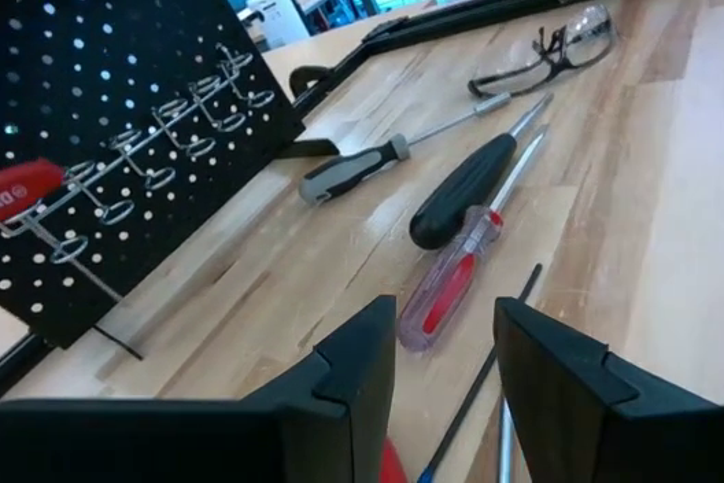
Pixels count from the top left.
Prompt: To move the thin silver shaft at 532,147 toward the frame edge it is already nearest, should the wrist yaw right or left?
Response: left

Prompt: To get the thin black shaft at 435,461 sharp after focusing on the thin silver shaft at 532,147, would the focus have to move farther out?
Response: no

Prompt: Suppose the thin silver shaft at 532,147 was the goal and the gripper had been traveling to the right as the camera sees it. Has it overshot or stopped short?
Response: stopped short

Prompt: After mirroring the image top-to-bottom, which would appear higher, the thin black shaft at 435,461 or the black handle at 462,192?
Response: the thin black shaft

